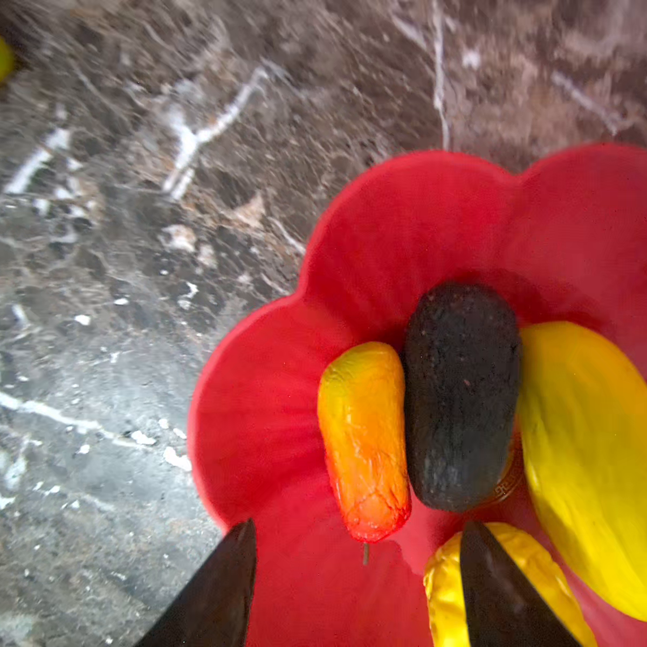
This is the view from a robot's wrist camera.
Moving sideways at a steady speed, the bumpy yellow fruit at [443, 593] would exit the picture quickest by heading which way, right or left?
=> right
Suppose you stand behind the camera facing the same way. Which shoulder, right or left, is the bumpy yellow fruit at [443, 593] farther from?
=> left
